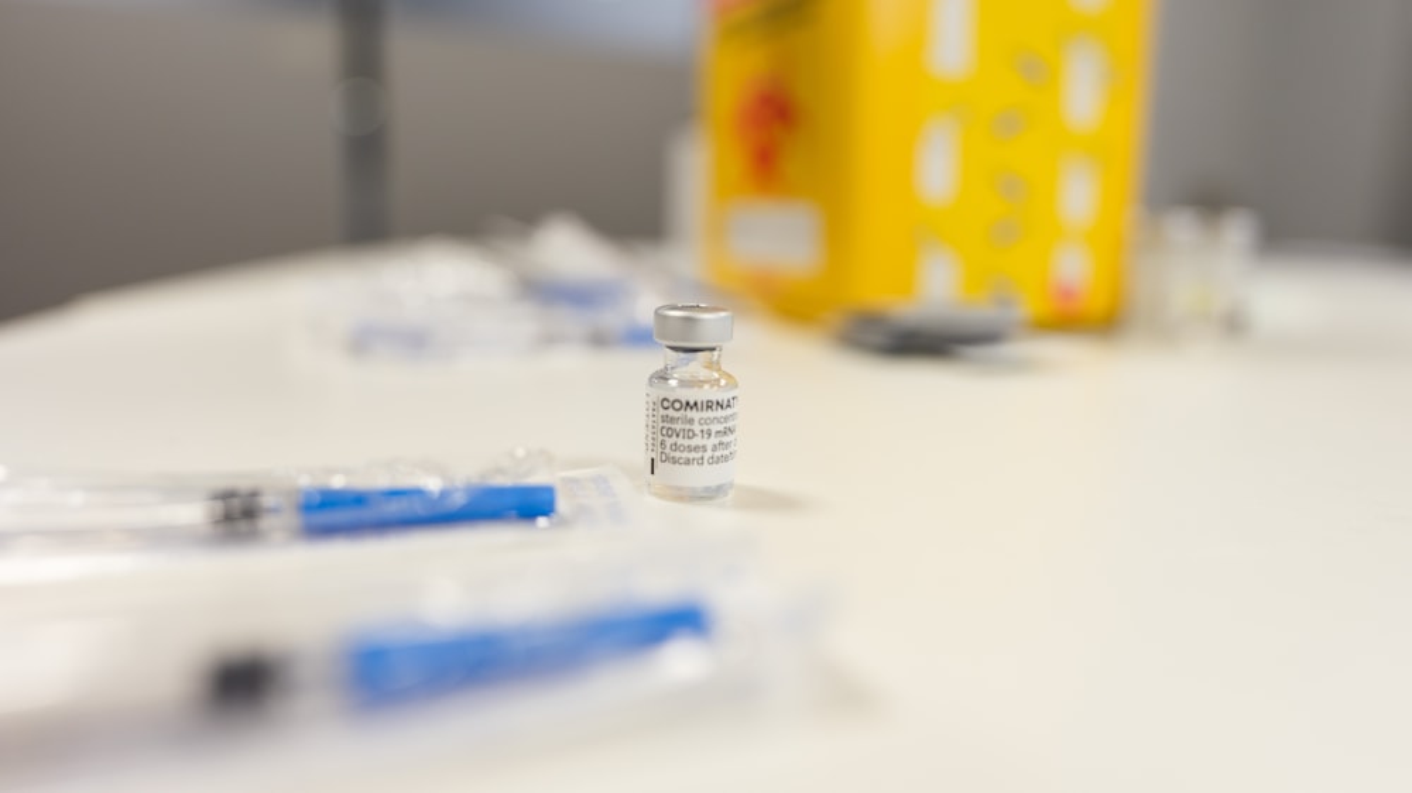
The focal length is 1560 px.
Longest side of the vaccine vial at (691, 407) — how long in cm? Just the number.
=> 4
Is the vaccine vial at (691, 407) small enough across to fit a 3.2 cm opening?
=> Yes
